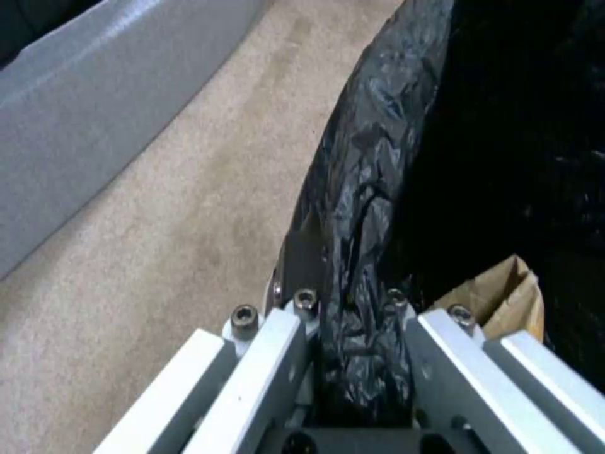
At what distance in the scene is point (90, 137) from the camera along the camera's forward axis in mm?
453

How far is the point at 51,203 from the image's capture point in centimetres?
44.6

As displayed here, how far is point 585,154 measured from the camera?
0.609ft

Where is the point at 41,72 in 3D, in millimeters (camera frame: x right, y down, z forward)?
(-322, -142, 375)

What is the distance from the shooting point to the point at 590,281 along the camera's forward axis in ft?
0.67

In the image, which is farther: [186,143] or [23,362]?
[186,143]

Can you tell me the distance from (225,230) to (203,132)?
174mm

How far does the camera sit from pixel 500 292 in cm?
22.2

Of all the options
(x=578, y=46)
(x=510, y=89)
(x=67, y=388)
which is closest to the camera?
(x=578, y=46)

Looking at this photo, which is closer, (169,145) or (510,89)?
(510,89)

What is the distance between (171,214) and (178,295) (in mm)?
112

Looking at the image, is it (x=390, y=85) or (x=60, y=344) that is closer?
(x=390, y=85)

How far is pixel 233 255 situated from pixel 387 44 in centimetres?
39.5

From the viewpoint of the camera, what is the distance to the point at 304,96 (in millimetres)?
647

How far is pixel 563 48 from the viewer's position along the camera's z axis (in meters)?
0.16

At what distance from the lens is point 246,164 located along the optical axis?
1.838 feet

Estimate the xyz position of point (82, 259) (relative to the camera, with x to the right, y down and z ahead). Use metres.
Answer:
(-0.335, 0.039, 0.463)

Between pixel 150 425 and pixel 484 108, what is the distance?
0.21 metres

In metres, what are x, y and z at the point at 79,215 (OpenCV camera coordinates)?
(-0.361, -0.012, 0.492)

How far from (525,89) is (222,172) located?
46.0 cm

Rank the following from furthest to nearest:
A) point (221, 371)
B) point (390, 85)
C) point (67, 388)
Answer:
point (67, 388), point (390, 85), point (221, 371)

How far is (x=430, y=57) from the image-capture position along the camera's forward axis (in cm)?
12.6

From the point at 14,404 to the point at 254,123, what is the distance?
471 mm
